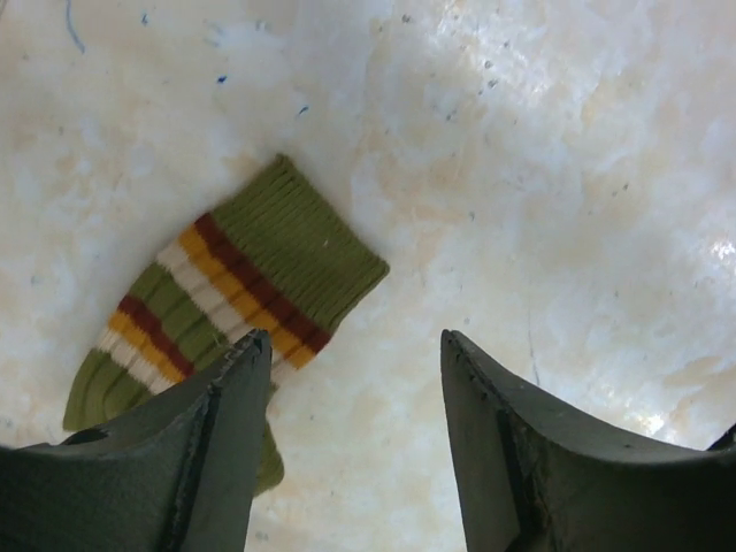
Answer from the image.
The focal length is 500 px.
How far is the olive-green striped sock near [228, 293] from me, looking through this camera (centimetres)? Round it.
20 centimetres

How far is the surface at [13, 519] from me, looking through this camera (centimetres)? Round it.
4 centimetres

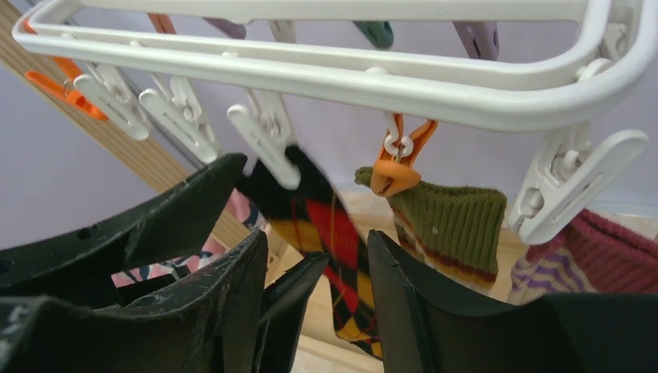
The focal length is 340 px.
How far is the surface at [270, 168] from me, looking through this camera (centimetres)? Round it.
18 centimetres

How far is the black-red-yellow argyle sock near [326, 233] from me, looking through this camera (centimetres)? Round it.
20 centimetres

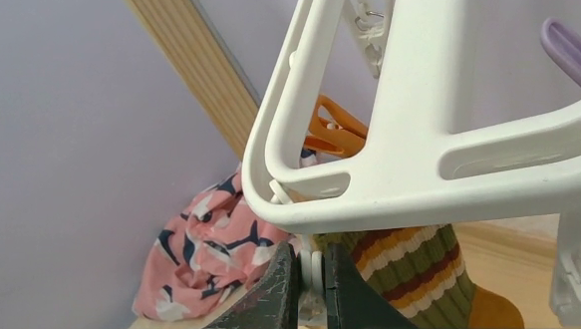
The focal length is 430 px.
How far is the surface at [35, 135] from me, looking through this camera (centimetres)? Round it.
70 centimetres

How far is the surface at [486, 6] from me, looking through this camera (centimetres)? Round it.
47 centimetres

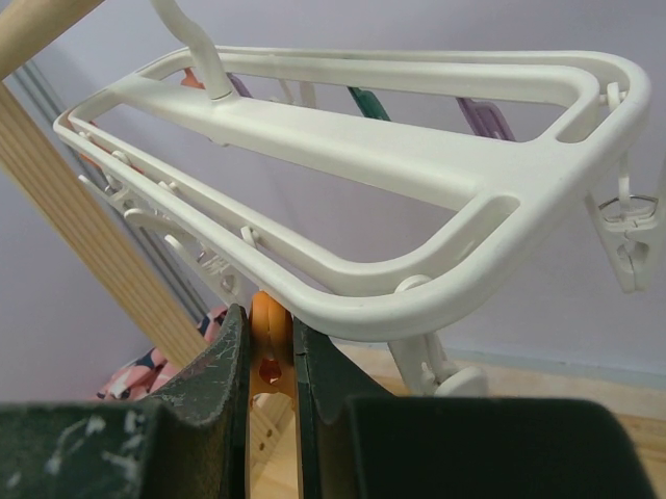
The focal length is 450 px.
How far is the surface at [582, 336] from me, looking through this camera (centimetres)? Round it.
57 centimetres

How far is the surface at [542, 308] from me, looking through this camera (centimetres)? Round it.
57 centimetres

